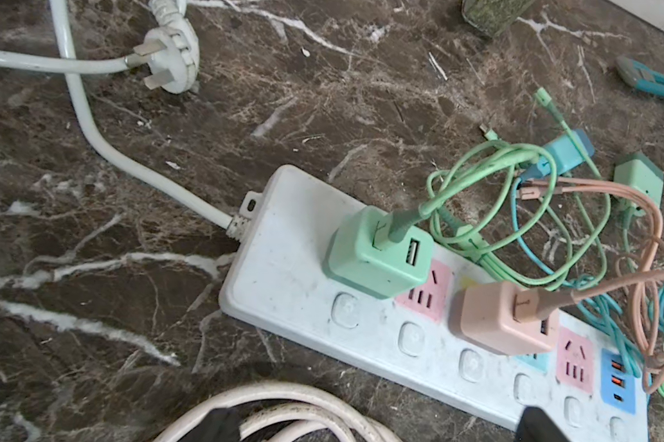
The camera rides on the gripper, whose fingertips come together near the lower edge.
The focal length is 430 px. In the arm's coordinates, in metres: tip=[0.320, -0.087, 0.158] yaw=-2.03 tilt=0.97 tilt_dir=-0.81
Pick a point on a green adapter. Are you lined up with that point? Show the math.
Green adapter: at (377, 264)
Where the gripper would land if lowered vertically: (235, 415)
Offset right in the image ≈ 0.041 m
Offset up in the image ≈ 0.058 m
Image right, in the arm's axes = (cos(yaw), sin(yaw)) = (cos(-2.03), sin(-2.03)) = (-0.443, -0.896)
Image up, in the arm's axes = (-sin(yaw), cos(yaw)) = (0.896, -0.443)
Move = offset right × image right + offset up × image up = 0.041 × (-0.443, -0.896) + 0.058 × (0.896, -0.443) = (0.034, -0.062) m
Goal = tip + move = (0.320, -0.087) + (0.034, -0.062) = (0.354, -0.149) m
Length of the move = √(0.034² + (-0.062)²) = 0.071 m
Lined up (within 0.02 m)? 0.071 ≥ 0.02, so no
